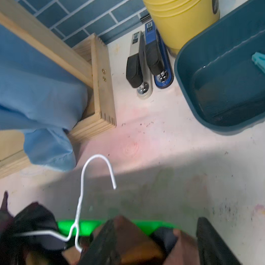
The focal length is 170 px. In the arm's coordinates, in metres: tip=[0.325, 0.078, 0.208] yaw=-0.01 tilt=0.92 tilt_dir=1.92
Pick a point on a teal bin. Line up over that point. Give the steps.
Teal bin: pixel (235, 94)
Going straight down, the gripper lands at: (207, 210)
Gap right in the image ≈ 0.065 m
Gap up in the image ≈ 0.173 m
Image right, in the arm's axes = (cos(yaw), sin(yaw)) = (cos(-0.01), sin(-0.01)) = (1.000, -0.010)
Image up, in the arm's axes = (-sin(yaw), cos(yaw)) = (0.010, 1.000)
Move = gap right · image right + gap up · image up = 0.065 · (1.000, -0.010) + 0.173 · (0.010, 1.000) = (0.067, 0.172) m
Target = tip + move = (0.325, 0.078) + (0.067, 0.172) = (0.392, 0.250) m
Length of the move = √(0.067² + 0.172²) = 0.185 m
Already lined up (within 0.02 m)? 0.185 ≥ 0.02, so no
